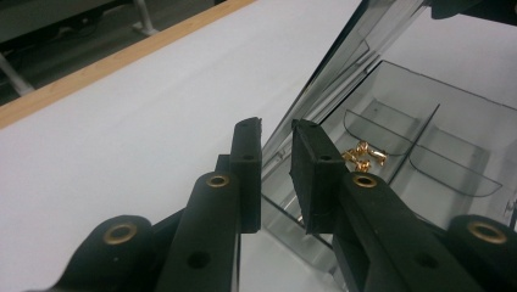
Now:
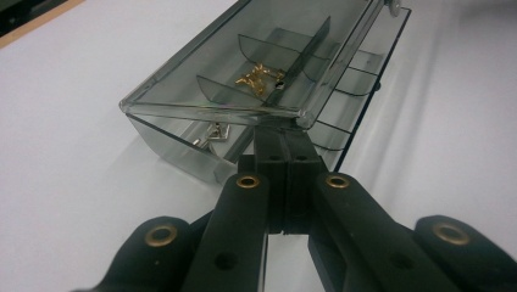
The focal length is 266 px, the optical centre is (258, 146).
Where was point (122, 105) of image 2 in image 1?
hidden
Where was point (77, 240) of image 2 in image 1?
out of view
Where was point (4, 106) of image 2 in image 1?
[112, 135]
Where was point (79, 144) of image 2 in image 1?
[181, 191]
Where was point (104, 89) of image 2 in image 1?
[204, 134]
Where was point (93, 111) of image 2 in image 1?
[194, 157]
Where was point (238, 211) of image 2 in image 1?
on the gripper
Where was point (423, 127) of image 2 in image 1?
out of view
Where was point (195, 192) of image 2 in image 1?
[298, 274]
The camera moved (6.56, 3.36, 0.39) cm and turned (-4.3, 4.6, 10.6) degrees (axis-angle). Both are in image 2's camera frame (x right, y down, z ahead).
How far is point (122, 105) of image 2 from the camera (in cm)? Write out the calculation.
In image 1: hidden, so can't triangulate
Estimated depth ≈ 15.5 cm
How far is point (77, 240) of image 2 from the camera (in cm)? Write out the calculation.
In image 1: out of view, so can't triangulate
Estimated depth ≈ 15.8 cm
